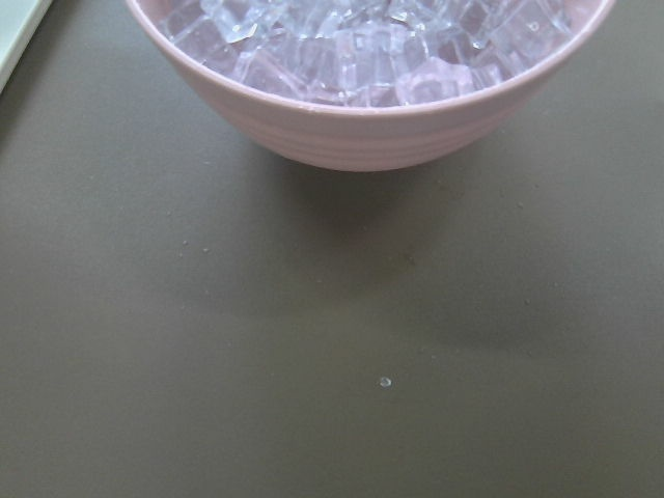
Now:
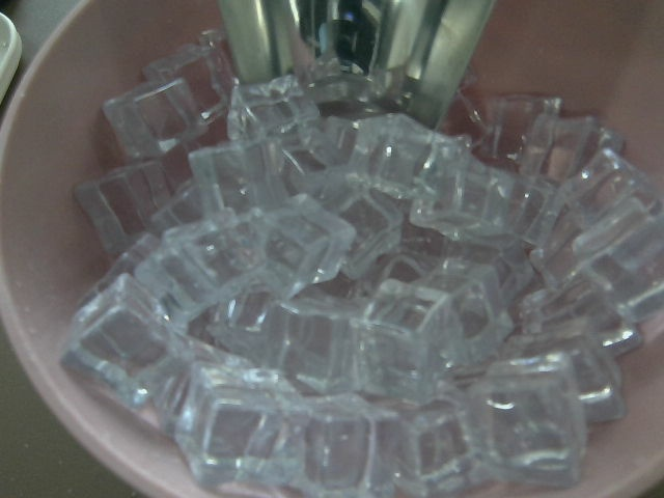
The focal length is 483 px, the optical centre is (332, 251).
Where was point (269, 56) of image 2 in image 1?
out of view
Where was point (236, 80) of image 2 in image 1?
out of view
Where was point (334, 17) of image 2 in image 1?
out of view
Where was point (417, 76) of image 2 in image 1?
out of view
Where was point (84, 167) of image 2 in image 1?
out of view
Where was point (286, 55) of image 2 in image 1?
out of view
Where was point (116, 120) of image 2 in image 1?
out of view
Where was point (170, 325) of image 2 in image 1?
out of view
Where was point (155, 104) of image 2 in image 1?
out of view
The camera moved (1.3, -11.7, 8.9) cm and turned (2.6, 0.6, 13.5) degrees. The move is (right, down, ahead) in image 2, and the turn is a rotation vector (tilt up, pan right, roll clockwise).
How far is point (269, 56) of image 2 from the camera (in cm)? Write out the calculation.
In image 1: out of view, so can't triangulate
Depth by eye ≈ 15.4 cm
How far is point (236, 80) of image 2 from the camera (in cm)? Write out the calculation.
In image 1: out of view, so can't triangulate
Depth by eye ≈ 16.9 cm
